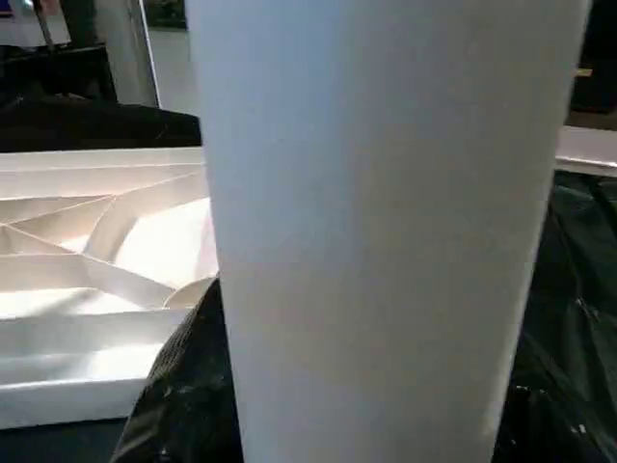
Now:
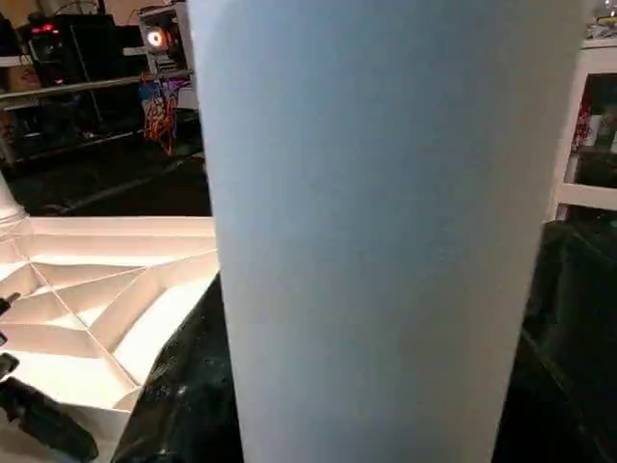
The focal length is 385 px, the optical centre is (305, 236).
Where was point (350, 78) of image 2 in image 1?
out of view
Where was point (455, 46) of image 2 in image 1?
out of view
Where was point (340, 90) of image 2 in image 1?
out of view
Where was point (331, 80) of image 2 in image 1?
out of view
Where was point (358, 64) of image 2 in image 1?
out of view
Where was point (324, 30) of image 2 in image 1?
out of view
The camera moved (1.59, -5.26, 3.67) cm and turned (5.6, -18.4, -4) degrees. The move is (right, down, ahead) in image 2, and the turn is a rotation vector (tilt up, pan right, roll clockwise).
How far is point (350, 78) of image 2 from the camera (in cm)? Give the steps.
In image 1: out of view, so can't triangulate
Depth ≈ 4.2 cm
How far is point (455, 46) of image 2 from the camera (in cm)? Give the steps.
In image 1: out of view, so can't triangulate
Depth ≈ 4.0 cm
